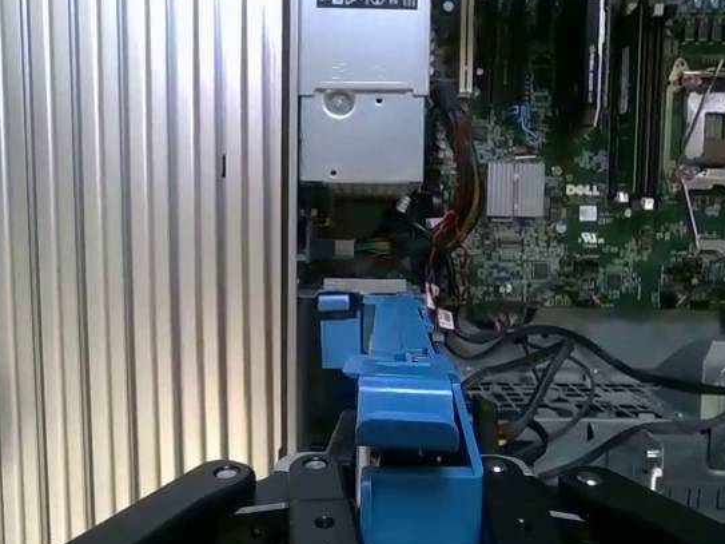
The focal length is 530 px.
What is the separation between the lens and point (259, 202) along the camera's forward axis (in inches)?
16.83

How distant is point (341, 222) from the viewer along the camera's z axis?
16.08 inches

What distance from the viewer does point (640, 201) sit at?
39.7cm

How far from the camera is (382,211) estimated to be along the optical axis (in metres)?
0.40

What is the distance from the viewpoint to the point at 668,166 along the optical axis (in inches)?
16.12

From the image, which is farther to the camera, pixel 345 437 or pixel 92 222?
pixel 92 222

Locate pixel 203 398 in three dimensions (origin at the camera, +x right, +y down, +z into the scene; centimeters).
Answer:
(-13.2, 10.5, 43.6)

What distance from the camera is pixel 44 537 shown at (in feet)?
1.45

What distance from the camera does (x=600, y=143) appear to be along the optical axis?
40.9 centimetres

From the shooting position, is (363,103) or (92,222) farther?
(92,222)

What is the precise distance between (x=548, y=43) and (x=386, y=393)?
14.81 inches

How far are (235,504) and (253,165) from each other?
0.35 metres

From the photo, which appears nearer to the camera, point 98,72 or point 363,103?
point 363,103

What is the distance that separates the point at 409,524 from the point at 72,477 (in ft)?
1.43

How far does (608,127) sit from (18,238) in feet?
1.57

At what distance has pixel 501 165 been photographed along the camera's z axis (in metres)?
0.40

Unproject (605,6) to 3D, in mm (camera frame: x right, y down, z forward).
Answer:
(154, -169, 334)
